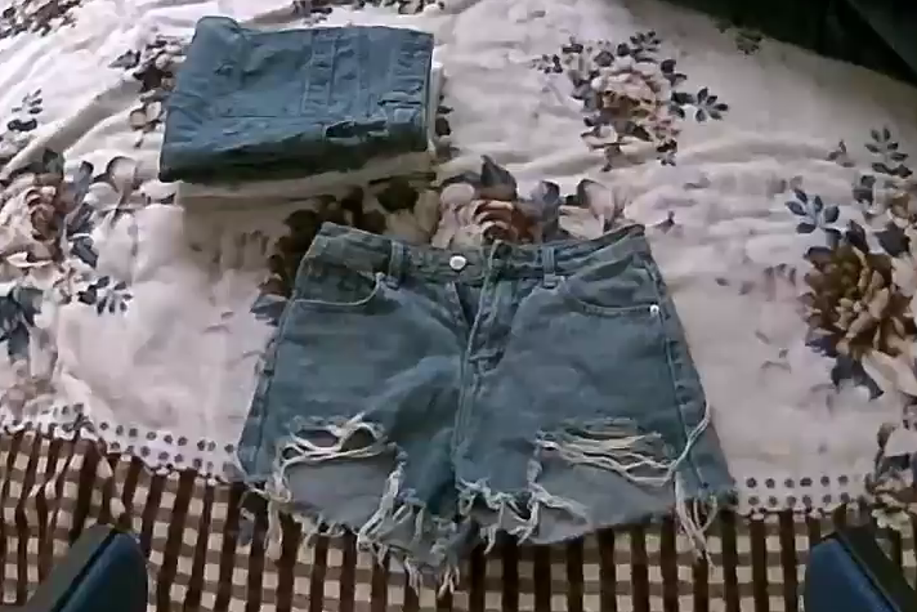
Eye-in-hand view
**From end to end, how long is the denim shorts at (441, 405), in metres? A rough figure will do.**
0.48

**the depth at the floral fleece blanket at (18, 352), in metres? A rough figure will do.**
0.86

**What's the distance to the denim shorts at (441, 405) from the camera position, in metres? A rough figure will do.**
0.80

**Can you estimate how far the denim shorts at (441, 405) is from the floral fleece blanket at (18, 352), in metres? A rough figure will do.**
0.53

